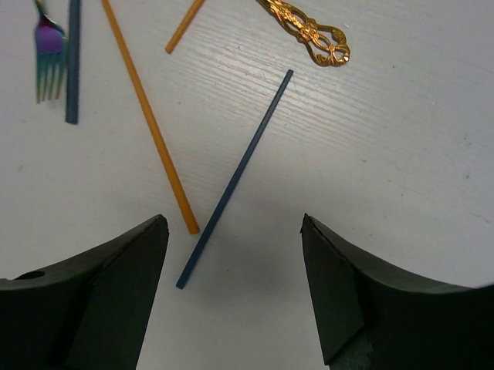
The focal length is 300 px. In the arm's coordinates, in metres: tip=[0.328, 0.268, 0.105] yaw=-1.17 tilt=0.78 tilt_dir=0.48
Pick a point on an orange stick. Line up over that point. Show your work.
Orange stick: at (189, 219)
Where the gripper would land: (247, 199)
Offset right in the image ~ -0.045 m
Offset up in the image ~ -0.016 m
Image right, in the arm's axes = (cos(yaw), sin(yaw)) = (cos(-1.17), sin(-1.17)) = (0.390, -0.921)
Image up, in the arm's axes = (-sin(yaw), cos(yaw)) = (0.921, 0.390)
Move = offset right * image right + offset up * image up = -0.045 * (0.390, -0.921) + (-0.016) * (0.921, 0.390) = (-0.032, 0.035) m
Goal = tip + move = (0.328, 0.268) + (-0.032, 0.035) = (0.296, 0.303) m
Distance to move = sqrt((-0.032)**2 + 0.035**2) = 0.047 m
Lined up to begin with (within 0.02 m)? 0.047 >= 0.02, so no
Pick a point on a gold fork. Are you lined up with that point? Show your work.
Gold fork: at (301, 26)
Where the gripper would land: (247, 199)
Offset right in the image ~ 0.037 m
Offset up in the image ~ 0.122 m
Image right, in the arm's axes = (cos(yaw), sin(yaw)) = (cos(-1.17), sin(-1.17)) = (0.390, -0.921)
Image up, in the arm's axes = (-sin(yaw), cos(yaw)) = (0.921, 0.390)
Move = offset right * image right + offset up * image up = 0.037 * (0.390, -0.921) + 0.122 * (0.921, 0.390) = (0.127, 0.014) m
Goal = tip + move = (0.328, 0.268) + (0.127, 0.014) = (0.455, 0.282) m
Distance to move = sqrt(0.127**2 + 0.014**2) = 0.128 m
Lined up (within 0.02 m)? 0.128 >= 0.02, so no
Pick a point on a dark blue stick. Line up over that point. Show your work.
Dark blue stick: at (193, 261)
Where the gripper would land: (247, 199)
Offset right in the image ~ -0.042 m
Offset up in the image ~ -0.052 m
Image right, in the arm's axes = (cos(yaw), sin(yaw)) = (cos(-1.17), sin(-1.17)) = (0.390, -0.921)
Image up, in the arm's axes = (-sin(yaw), cos(yaw)) = (0.921, 0.390)
Move = offset right * image right + offset up * image up = -0.042 * (0.390, -0.921) + (-0.052) * (0.921, 0.390) = (-0.064, 0.018) m
Goal = tip + move = (0.328, 0.268) + (-0.064, 0.018) = (0.264, 0.286) m
Distance to move = sqrt((-0.064)**2 + 0.018**2) = 0.066 m
Lined up to begin with (within 0.02 m)? 0.066 >= 0.02, so no
